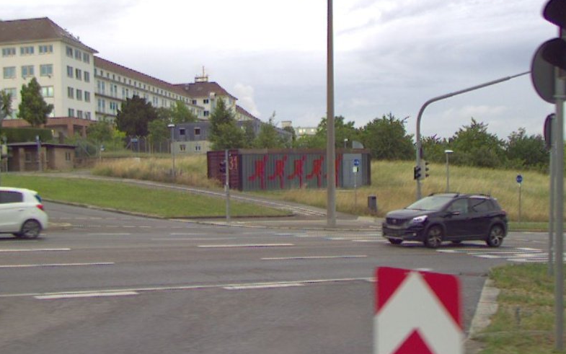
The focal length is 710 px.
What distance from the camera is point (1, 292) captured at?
9160mm

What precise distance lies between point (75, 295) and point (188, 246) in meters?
7.22

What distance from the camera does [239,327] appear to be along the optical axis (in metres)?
7.49

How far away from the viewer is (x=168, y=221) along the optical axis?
28.0 m

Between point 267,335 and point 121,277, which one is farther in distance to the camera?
point 121,277

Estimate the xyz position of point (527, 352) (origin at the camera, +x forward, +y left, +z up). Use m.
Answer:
(6.50, -2.16, -1.51)

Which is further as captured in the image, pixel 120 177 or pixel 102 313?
pixel 120 177

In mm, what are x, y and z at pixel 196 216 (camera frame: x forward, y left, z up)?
(31757, 3974, -1726)

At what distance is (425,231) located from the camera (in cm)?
2058

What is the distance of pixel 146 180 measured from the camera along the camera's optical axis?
1855 inches

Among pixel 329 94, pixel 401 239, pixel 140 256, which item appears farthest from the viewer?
pixel 329 94

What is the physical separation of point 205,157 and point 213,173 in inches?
183

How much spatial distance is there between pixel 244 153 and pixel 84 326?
43.5 m

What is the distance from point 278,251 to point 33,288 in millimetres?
7122

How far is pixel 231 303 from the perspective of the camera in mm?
9234

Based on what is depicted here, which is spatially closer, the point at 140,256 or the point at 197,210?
the point at 140,256

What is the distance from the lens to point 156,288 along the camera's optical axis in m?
10.2

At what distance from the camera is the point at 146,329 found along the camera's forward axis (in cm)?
724

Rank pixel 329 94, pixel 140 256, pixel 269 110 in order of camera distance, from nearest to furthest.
pixel 140 256 → pixel 329 94 → pixel 269 110

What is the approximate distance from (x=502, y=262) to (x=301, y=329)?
714 cm

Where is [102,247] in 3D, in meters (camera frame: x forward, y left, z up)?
(15.43, 4.05, -1.51)

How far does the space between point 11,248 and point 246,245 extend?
5.44 meters

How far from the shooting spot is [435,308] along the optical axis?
10.3ft
